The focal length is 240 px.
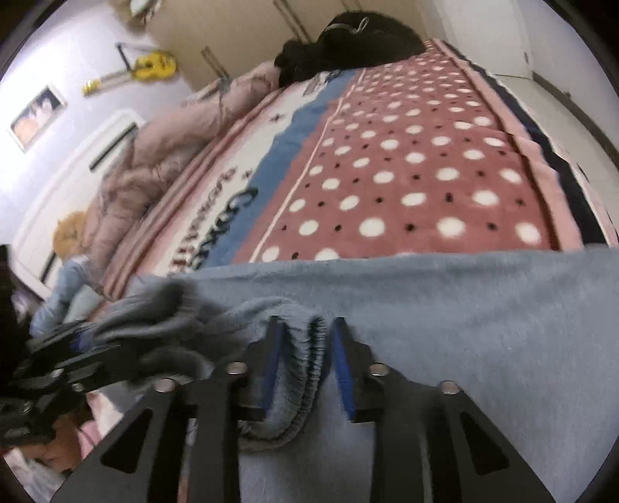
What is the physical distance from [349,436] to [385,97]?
1.440 feet

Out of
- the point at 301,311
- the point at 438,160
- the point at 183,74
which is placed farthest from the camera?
the point at 183,74

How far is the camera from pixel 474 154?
0.525ft

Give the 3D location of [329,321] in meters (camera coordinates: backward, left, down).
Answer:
(-0.129, -0.014, 0.032)

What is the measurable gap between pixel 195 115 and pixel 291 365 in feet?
3.049

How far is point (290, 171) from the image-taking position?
0.973 ft

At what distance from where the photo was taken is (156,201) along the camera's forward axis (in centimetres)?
73.5

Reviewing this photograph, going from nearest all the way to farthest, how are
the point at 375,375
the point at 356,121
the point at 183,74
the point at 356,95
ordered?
1. the point at 375,375
2. the point at 356,121
3. the point at 356,95
4. the point at 183,74

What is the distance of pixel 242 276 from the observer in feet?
0.603

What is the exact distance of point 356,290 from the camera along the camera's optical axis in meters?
0.130

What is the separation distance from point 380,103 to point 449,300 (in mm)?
344

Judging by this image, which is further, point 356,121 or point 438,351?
point 356,121

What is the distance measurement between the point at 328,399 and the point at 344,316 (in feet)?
0.153

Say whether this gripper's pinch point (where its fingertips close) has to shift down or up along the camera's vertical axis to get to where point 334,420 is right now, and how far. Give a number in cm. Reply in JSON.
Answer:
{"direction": "down", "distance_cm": 4.2}

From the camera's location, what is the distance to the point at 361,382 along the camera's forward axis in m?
0.071

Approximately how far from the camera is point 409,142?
212 millimetres

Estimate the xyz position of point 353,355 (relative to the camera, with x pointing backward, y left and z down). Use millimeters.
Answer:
(-85, -19, 35)

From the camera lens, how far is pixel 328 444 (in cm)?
9.4

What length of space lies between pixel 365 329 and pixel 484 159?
18.2cm

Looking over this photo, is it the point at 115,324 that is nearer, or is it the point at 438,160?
the point at 115,324

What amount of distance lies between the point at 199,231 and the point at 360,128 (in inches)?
10.91

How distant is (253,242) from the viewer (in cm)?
24.1

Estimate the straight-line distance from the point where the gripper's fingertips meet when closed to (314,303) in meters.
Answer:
0.019

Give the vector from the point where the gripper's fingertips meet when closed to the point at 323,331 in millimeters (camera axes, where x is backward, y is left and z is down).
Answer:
(4, -9, 0)

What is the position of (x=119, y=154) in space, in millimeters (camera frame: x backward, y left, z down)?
(-667, 737, -437)

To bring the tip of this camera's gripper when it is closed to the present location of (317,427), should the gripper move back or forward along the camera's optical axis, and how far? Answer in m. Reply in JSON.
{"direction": "back", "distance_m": 0.028}

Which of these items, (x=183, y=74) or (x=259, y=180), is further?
(x=183, y=74)
